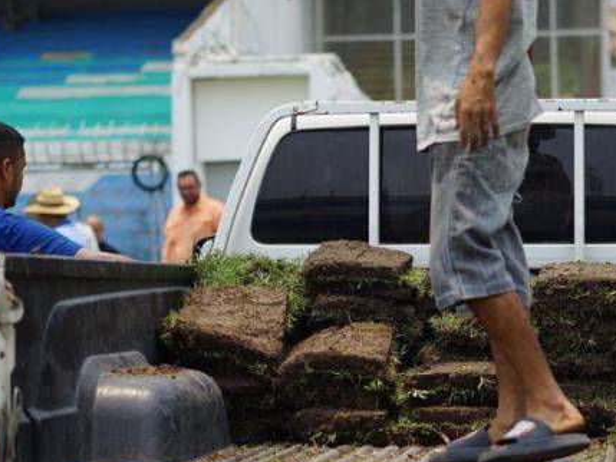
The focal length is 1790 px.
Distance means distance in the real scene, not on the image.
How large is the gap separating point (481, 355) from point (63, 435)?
159 centimetres

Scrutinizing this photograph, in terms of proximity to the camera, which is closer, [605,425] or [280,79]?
[605,425]

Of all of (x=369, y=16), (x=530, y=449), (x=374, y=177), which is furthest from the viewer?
(x=369, y=16)

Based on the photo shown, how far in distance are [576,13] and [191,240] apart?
1765 centimetres

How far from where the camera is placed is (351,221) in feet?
22.4

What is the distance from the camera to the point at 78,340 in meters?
4.97

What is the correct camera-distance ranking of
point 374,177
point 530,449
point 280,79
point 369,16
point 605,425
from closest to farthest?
point 530,449, point 605,425, point 374,177, point 280,79, point 369,16

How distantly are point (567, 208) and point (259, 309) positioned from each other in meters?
1.42

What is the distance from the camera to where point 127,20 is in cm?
3407

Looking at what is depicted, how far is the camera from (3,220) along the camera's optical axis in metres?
5.92

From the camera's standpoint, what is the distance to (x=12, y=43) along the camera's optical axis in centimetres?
3369

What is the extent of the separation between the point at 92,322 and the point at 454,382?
1.20 m

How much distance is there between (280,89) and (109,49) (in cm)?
1033

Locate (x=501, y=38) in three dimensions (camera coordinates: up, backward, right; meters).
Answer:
(0.49, -4.52, 0.49)

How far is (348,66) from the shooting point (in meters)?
31.9

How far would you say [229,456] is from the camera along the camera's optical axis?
207 inches

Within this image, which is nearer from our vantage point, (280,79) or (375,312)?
(375,312)

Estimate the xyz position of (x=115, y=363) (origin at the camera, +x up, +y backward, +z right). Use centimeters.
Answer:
(-38, -521, -55)

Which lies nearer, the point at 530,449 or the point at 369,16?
the point at 530,449

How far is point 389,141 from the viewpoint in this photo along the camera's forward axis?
268 inches

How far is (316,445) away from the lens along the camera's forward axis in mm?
5574

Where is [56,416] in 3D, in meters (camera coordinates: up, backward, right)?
(-0.49, -4.73, -0.65)

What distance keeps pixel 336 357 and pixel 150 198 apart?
56.0ft
